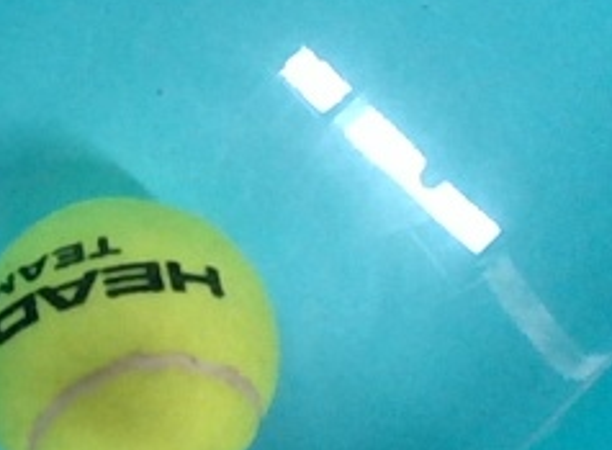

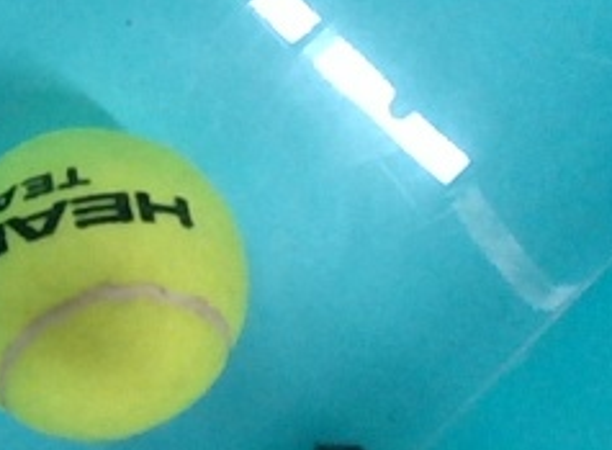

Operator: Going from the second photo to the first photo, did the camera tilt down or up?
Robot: up
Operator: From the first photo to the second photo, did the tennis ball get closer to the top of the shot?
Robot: yes
